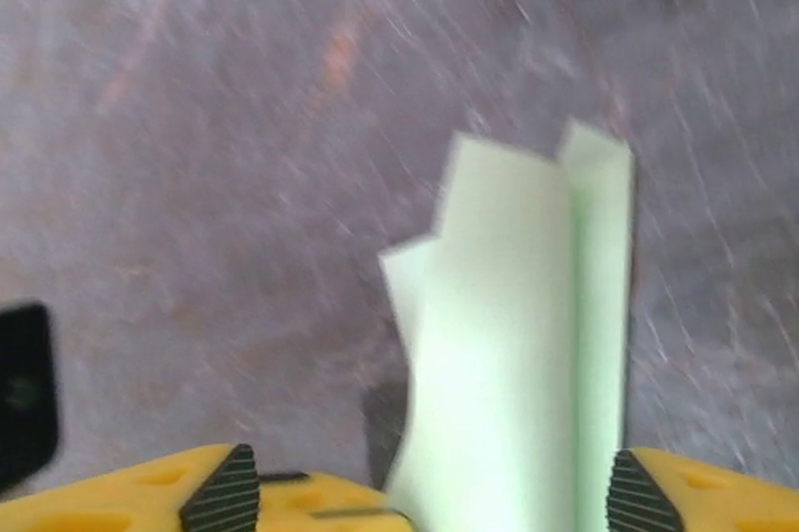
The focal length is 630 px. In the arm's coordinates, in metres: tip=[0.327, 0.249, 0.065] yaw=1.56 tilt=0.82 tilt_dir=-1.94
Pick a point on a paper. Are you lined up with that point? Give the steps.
Paper: pixel (497, 298)
Where the gripper would land, going straight down: (609, 375)
Error right in the picture ≈ -0.016 m
Error up in the picture ≈ 0.017 m
Picture right, in the arm's axes = (cos(yaw), sin(yaw)) = (cos(1.56), sin(1.56)) = (0.011, 1.000)
Picture up, in the arm's axes = (-sin(yaw), cos(yaw)) = (-1.000, 0.011)
Move = error right · picture right + error up · picture up = -0.016 · (0.011, 1.000) + 0.017 · (-1.000, 0.011) = (-0.017, -0.016) m
Goal = tip + move = (0.327, 0.249) + (-0.017, -0.016) = (0.310, 0.233) m
Distance to move = √((-0.017)² + (-0.016)²) = 0.023 m
Lined up (within 0.02 m)? 0.023 ≥ 0.02, so no
